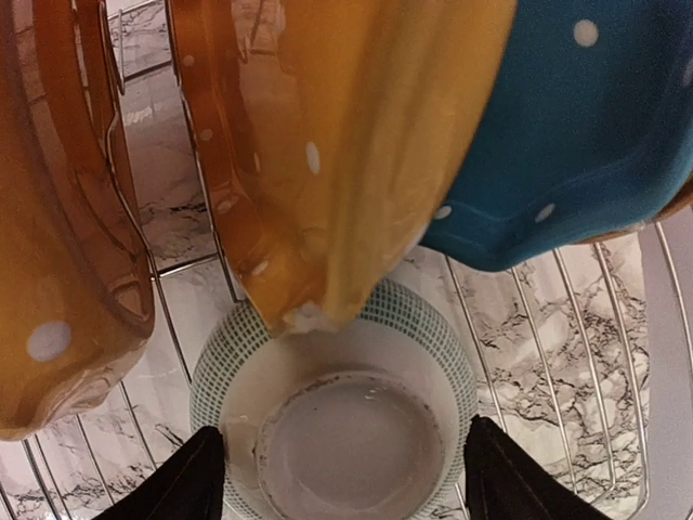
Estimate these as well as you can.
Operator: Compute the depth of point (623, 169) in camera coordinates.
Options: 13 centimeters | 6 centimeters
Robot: 6 centimeters
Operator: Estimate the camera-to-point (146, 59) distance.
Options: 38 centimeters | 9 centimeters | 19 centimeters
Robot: 19 centimeters
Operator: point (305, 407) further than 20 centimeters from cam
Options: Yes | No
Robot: No
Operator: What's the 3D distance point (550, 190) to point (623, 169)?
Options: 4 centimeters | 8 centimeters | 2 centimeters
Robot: 2 centimeters
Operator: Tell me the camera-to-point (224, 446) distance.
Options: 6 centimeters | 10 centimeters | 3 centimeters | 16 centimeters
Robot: 10 centimeters
